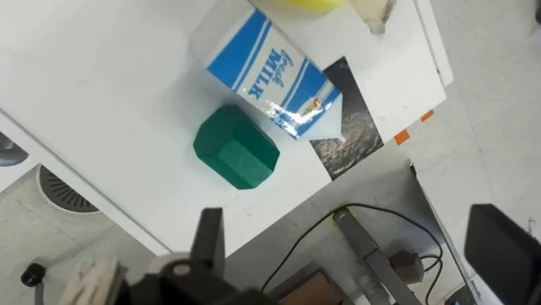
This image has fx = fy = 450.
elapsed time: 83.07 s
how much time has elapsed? 83.07 s
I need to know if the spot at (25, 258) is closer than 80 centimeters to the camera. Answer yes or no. No.
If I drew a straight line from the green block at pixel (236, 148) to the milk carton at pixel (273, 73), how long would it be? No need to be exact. Roughly 5 centimeters.
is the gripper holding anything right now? no, nothing
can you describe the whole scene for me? a white table seen from above at an angle has a blue and white milk carton and a green faceted block on it, with part of something yellow at the top edge. a dark textured picture or patch lies near the table's edge by the carton. below is a pale floor with a black cable, and dark gripper parts show at the bottom and right.
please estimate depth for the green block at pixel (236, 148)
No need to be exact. Roughly 26 centimeters.
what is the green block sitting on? the green block is sitting on the white tabletop.
